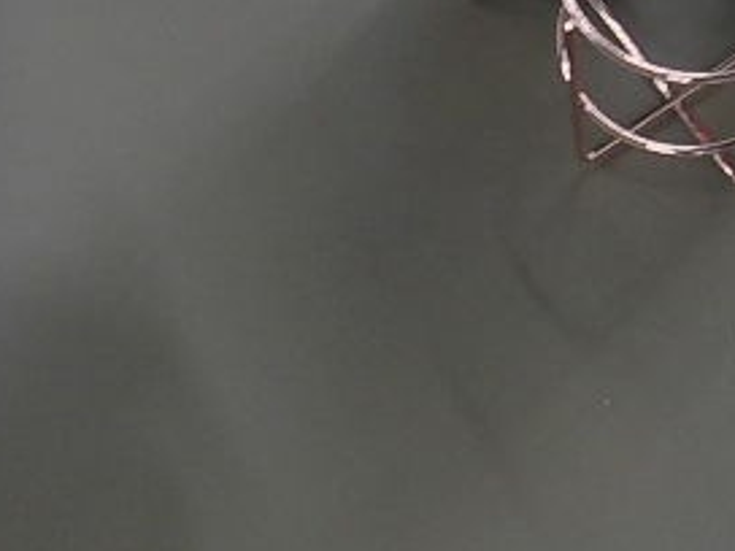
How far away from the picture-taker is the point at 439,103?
46.7 cm

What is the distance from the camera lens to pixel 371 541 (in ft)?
1.422

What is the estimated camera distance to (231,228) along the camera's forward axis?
0.468 metres

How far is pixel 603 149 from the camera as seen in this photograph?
0.450m

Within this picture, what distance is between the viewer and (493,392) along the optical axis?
1.439ft

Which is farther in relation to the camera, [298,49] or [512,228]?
[298,49]

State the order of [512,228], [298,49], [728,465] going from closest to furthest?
[728,465] < [512,228] < [298,49]

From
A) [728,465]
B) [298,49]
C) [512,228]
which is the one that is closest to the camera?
[728,465]

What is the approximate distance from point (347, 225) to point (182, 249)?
62 mm

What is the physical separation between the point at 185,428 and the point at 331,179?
0.104 metres

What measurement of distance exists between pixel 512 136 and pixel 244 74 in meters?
0.106

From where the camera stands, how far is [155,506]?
0.448 meters

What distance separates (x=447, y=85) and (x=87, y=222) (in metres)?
0.144

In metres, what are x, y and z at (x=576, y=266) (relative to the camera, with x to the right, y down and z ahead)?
(0.075, -0.003, 0.445)

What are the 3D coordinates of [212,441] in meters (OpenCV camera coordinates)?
(-0.054, 0.058, 0.450)

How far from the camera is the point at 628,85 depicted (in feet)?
1.496

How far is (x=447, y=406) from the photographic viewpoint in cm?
44.0

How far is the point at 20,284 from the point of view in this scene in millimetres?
475

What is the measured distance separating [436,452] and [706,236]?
122 millimetres

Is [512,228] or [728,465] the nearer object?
[728,465]

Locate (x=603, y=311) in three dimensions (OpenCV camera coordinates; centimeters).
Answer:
(8.3, 1.3, 43.9)

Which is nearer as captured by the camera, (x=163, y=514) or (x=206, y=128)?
(x=163, y=514)

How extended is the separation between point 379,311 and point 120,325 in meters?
0.095
